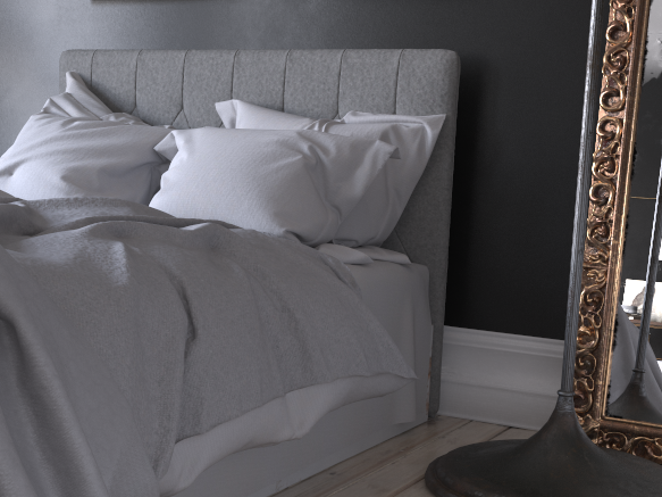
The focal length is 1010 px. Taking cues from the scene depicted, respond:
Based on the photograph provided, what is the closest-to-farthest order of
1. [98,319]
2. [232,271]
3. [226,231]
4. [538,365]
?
[98,319], [232,271], [226,231], [538,365]

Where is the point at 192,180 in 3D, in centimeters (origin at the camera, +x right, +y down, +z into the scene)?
(-43, -21, 324)

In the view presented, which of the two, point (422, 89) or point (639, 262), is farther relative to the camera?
point (422, 89)

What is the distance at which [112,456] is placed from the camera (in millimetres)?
1804

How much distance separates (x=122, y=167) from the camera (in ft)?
11.8

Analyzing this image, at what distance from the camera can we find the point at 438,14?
364 centimetres

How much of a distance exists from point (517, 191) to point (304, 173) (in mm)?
801

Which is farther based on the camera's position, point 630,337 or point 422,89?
point 422,89

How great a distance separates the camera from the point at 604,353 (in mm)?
3177

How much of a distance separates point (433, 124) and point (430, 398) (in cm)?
96

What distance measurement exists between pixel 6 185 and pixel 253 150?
98cm

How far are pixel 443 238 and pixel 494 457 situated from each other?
95 cm

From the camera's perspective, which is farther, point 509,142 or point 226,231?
point 509,142

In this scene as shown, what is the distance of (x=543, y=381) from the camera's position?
3.48 m

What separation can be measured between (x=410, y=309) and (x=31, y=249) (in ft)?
4.63

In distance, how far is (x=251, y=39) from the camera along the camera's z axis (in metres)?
4.04

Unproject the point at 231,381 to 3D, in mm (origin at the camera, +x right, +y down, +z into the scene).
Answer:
(-218, 292, 2212)

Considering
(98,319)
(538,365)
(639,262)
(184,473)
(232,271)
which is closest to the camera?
(98,319)

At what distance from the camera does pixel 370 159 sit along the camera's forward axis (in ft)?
10.7

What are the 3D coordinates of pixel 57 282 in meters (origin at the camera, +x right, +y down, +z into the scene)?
(-0.53, 0.07, 1.99)

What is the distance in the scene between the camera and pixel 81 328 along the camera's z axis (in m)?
1.92

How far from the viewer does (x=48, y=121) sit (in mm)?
3798

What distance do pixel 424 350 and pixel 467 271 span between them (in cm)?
37
